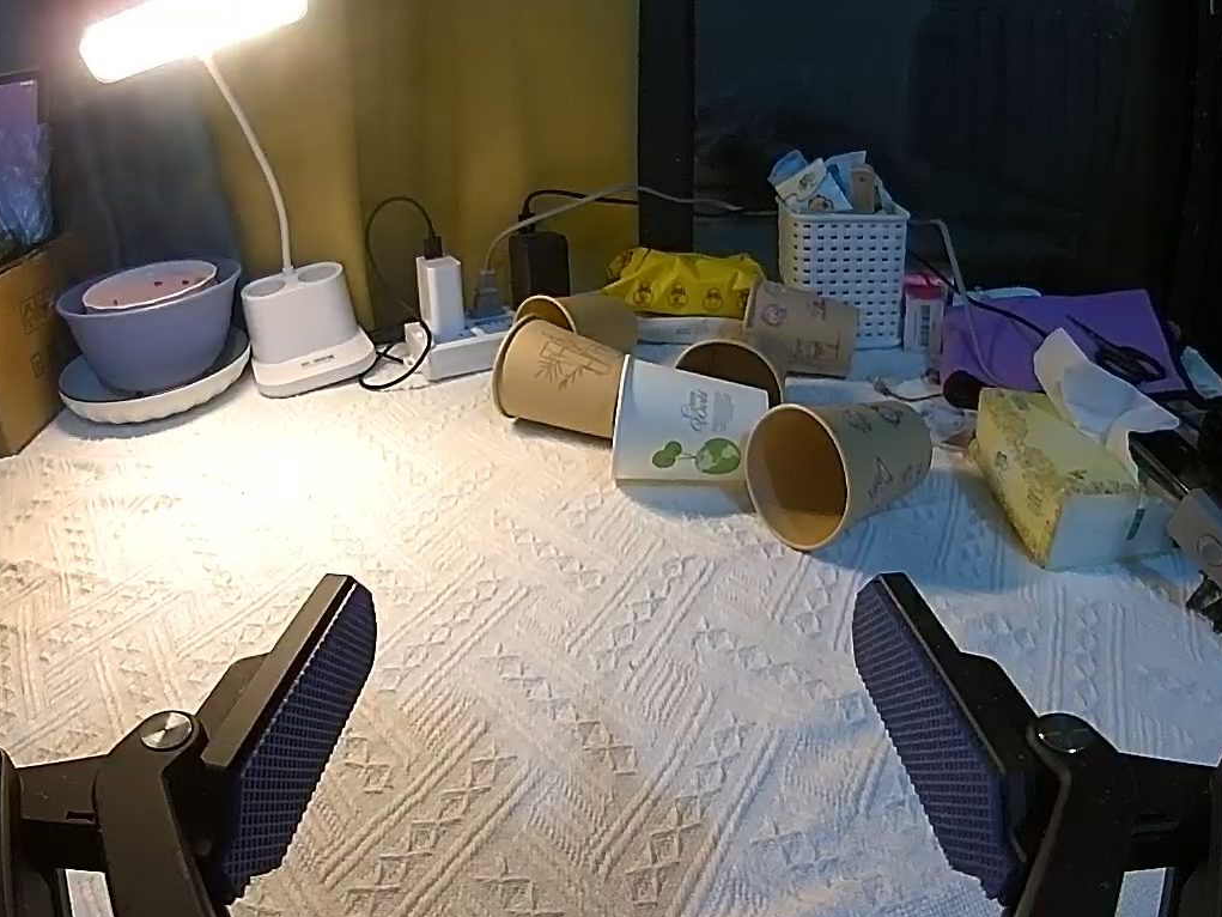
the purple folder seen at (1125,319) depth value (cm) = 51
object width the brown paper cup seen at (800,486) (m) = 0.06
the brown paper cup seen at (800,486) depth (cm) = 38
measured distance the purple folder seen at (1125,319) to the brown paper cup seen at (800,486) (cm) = 37
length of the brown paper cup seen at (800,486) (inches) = 4
